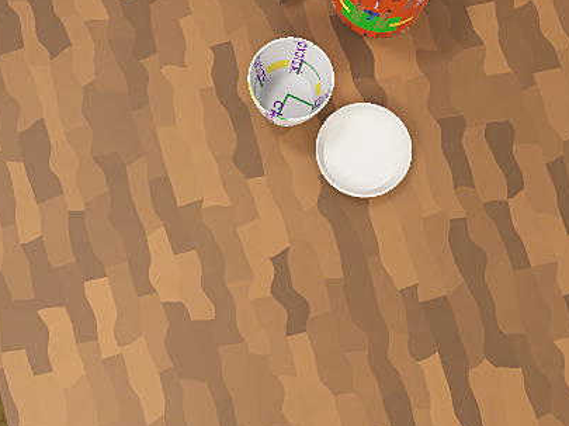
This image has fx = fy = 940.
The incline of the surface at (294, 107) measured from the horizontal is 0 degrees.
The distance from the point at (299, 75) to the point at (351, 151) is 0.071m.
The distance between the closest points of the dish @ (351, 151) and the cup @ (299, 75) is 0.011m.
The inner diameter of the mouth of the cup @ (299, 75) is 0.060m.
